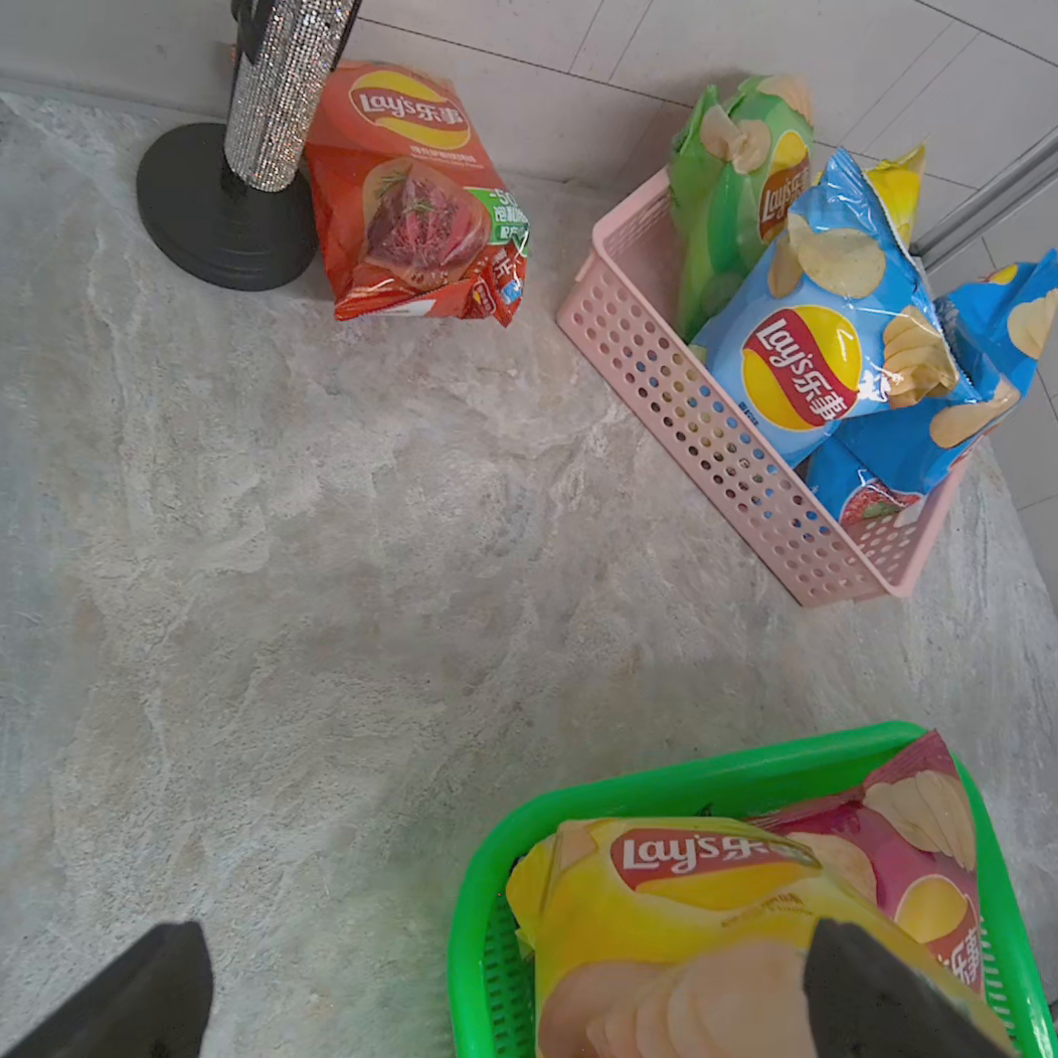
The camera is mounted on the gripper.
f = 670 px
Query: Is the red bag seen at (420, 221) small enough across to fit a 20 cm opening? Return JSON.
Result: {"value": true}
